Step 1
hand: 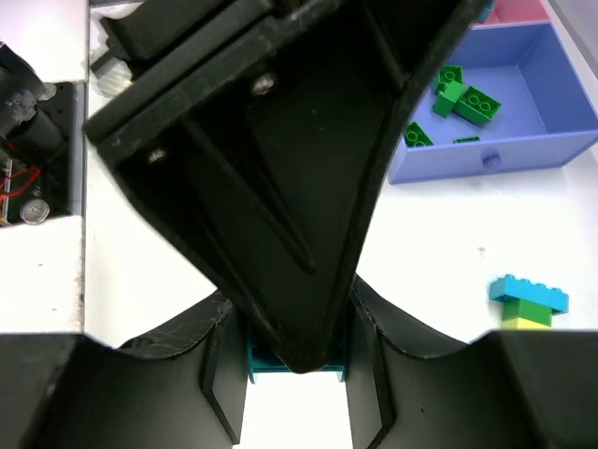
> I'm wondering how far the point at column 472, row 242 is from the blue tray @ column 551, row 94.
About 22.3 centimetres.
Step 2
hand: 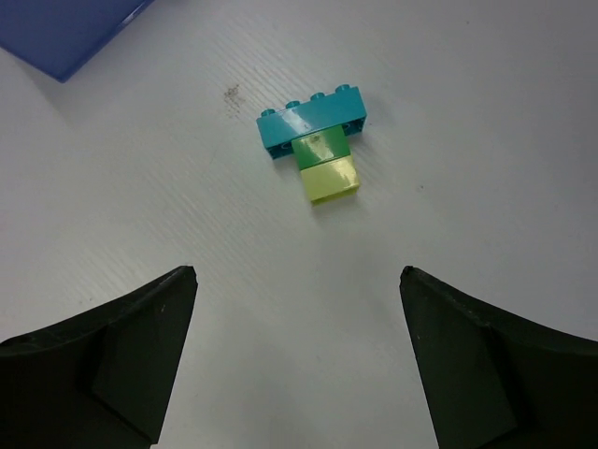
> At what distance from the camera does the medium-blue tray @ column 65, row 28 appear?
About 23.4 centimetres.
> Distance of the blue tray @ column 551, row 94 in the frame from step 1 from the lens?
About 45.5 centimetres.
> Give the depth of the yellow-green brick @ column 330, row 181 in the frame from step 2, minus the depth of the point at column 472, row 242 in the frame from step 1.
-20.3 centimetres.
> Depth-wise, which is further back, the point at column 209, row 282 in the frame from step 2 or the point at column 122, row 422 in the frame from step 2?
The point at column 209, row 282 in the frame from step 2.
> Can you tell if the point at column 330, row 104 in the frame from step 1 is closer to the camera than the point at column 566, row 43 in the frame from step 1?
Yes.
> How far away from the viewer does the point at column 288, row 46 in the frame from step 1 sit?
About 6.3 centimetres.
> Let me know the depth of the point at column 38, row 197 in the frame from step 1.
About 42.5 centimetres.
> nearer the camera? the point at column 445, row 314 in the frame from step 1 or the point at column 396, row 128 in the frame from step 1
The point at column 396, row 128 in the frame from step 1.
